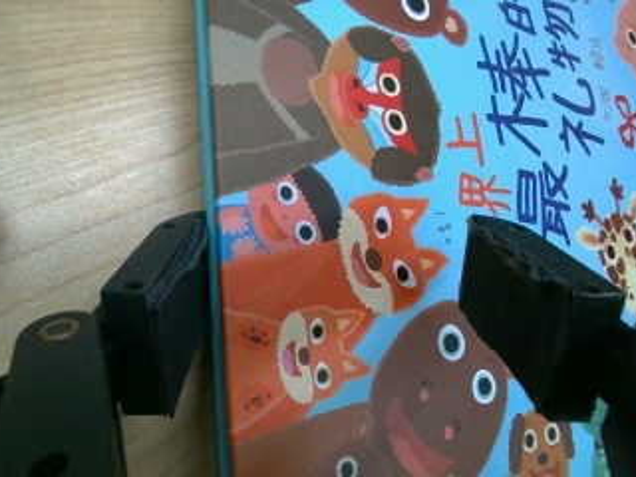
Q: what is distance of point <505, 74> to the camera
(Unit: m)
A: 0.155
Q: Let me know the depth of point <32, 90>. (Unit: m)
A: 0.093
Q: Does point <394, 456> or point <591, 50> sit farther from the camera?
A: point <591, 50>
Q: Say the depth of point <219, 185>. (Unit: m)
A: 0.091
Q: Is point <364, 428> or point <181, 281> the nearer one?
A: point <181, 281>
